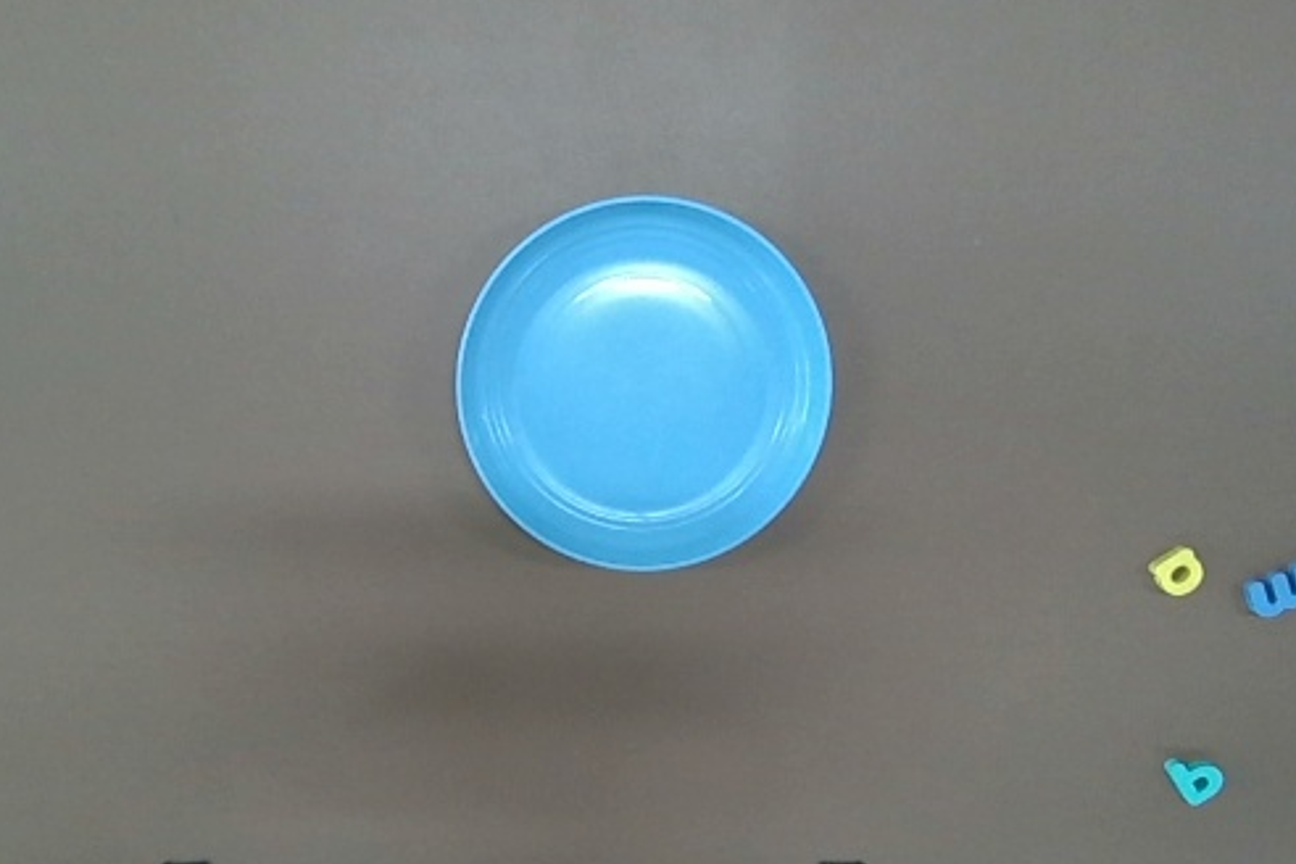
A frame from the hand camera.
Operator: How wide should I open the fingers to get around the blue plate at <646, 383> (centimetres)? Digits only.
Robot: 19.7
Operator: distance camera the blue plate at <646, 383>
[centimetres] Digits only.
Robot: 55.3
